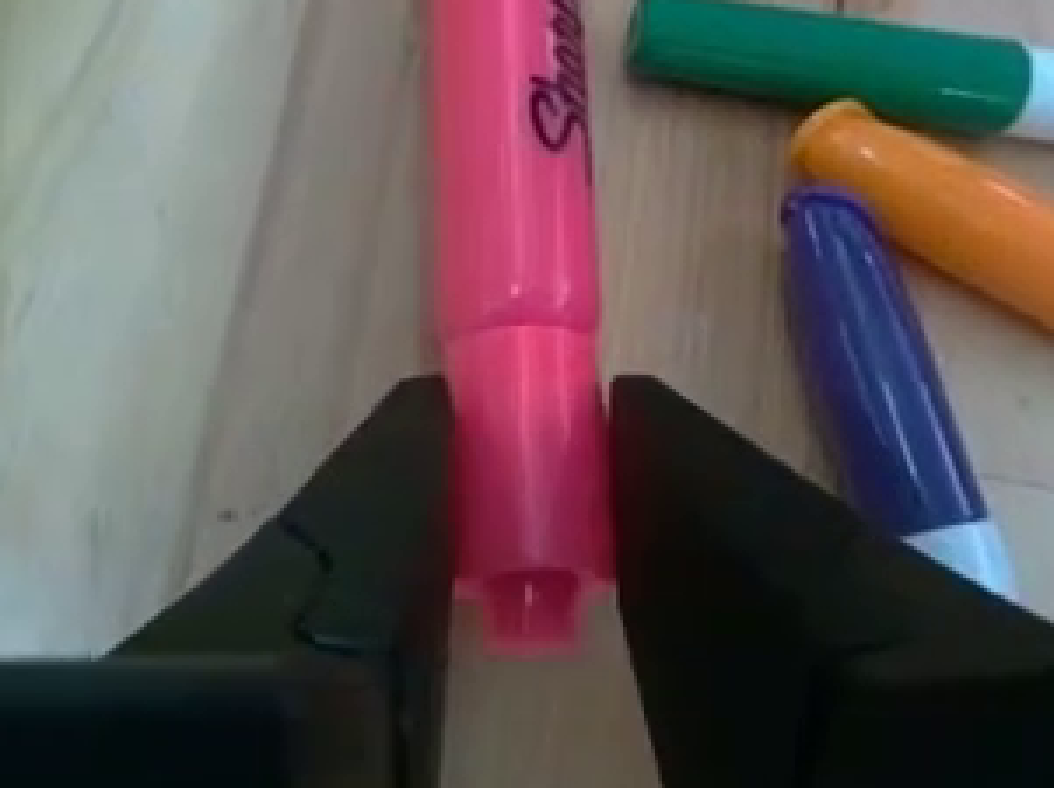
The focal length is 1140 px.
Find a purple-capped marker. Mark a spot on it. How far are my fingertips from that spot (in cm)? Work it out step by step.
Where the fingertips would meet: at (539, 436), depth: about 11.0 cm
Purple-capped marker: at (887, 355), depth: about 11.6 cm
Ahead = object depth - fingertip depth = 11.6 - 11.0 = 0.6 cm
Right of the fingertips: about 3.6 cm
Down from the fingertips: about -0.7 cm
Total distance = sqrt(ahead^2 + right^2 + down^2) = sqrt(0.6^2 + 3.6^2 + (-0.7)^2) = 3.7 cm
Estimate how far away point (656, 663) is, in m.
0.087
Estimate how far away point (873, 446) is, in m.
0.114
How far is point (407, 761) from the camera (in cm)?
6.2
